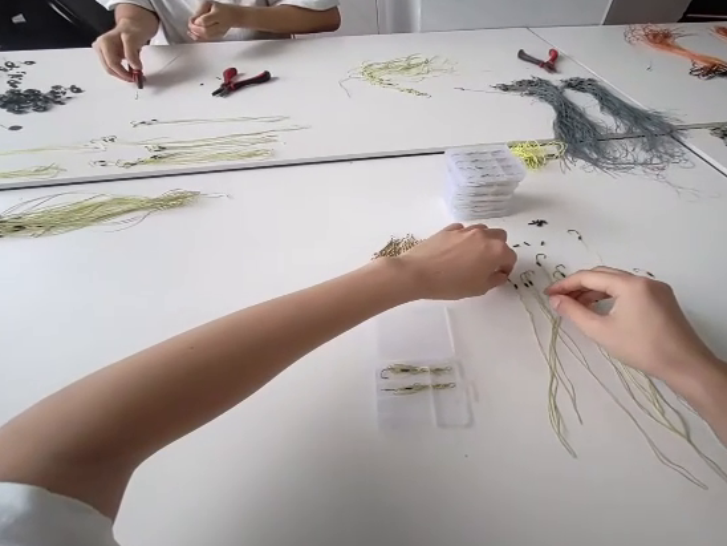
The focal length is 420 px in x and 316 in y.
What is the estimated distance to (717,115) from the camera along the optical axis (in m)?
0.581

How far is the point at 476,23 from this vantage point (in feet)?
3.108

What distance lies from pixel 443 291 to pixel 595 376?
0.160 meters

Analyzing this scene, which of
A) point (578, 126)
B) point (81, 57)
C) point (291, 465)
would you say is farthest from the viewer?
point (81, 57)

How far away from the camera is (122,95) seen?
0.711 metres

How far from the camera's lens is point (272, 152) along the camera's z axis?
1.818 ft

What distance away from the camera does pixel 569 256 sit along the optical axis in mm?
416

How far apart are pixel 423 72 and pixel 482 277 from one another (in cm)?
63.9

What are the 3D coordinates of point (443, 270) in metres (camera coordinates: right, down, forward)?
(0.062, -0.003, 0.308)

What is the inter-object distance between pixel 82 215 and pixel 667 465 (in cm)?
63.6

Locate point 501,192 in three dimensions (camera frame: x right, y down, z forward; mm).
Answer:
(143, -110, 412)

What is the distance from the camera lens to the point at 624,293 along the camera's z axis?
0.276 meters

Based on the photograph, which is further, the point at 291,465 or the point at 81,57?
the point at 81,57

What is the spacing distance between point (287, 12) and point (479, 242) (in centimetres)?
88.1

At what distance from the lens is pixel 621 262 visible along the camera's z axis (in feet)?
1.323

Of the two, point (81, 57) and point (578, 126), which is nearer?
point (578, 126)

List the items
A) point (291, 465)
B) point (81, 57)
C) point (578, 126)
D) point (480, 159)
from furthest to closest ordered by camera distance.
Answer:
point (81, 57), point (578, 126), point (480, 159), point (291, 465)

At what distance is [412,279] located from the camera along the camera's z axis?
0.299m

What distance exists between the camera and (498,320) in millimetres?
369

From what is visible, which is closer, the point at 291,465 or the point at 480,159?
the point at 291,465

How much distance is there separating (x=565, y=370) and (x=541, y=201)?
27.0 centimetres

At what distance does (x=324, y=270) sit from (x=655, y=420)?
1.198ft

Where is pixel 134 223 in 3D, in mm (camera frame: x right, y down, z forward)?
(-252, -74, 505)
